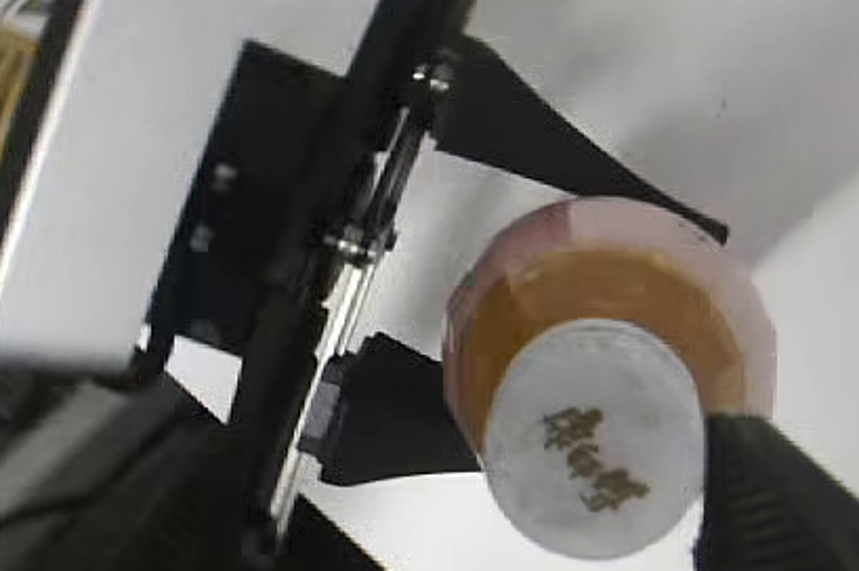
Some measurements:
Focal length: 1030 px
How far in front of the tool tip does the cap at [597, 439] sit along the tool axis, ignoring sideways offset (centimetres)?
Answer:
1.0 cm.
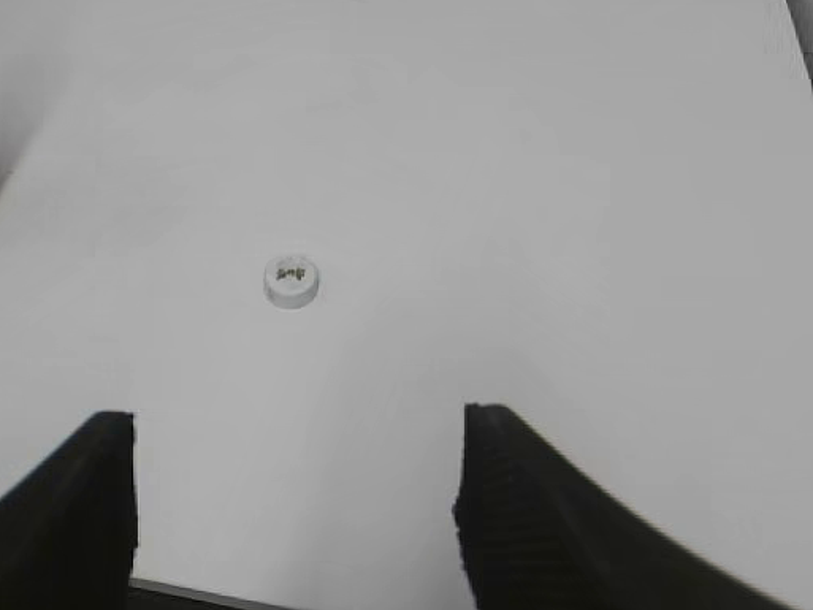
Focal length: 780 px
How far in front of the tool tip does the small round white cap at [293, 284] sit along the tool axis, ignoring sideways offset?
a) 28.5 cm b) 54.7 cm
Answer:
a
